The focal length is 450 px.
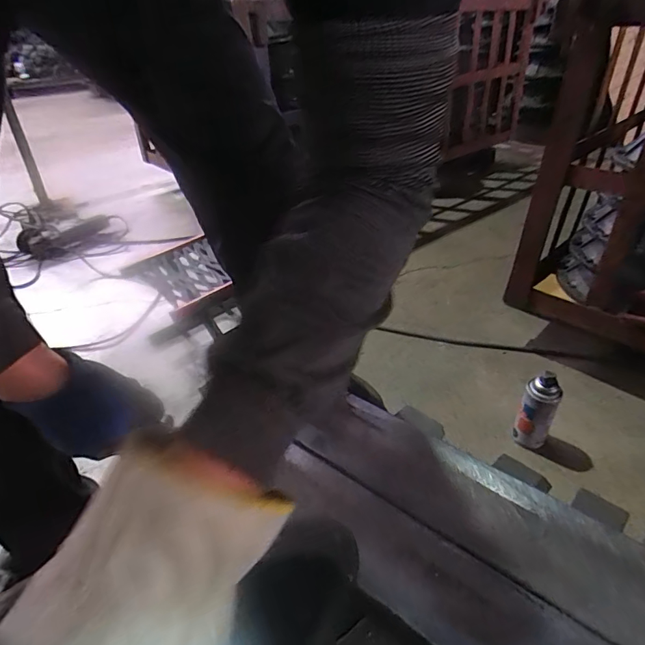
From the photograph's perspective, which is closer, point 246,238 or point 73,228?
point 246,238

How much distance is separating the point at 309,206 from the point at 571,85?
2.619 feet

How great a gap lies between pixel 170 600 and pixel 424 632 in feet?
1.329

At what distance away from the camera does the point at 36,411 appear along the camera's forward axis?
39.6cm

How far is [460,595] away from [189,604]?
425 millimetres

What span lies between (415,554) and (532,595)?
0.451 feet

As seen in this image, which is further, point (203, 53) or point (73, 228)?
point (73, 228)

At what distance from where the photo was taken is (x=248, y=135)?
0.544 meters

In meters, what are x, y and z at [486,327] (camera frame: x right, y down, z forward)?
(0.452, 0.013, 1.237)

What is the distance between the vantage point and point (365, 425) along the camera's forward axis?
0.732 metres

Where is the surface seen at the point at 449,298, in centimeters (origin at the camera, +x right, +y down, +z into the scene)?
(39.7, -7.4, 140.3)

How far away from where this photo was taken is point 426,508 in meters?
0.625

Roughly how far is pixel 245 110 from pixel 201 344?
0.696 m

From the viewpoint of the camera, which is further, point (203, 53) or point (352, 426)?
point (352, 426)

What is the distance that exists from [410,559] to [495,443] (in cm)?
40.0

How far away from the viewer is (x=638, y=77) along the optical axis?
1.181m

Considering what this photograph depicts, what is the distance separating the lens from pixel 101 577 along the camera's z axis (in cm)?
19.8

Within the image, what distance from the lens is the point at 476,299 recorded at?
1367 millimetres

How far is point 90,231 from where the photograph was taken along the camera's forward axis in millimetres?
1638

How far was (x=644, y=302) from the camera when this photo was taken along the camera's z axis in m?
0.882

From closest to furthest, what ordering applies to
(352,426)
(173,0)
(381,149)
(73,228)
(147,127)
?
(381,149) < (173,0) < (147,127) < (352,426) < (73,228)

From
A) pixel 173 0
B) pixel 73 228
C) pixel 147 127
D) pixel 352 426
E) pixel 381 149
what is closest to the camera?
pixel 381 149

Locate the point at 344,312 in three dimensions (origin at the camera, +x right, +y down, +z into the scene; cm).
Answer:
(1.3, -0.6, 26.6)
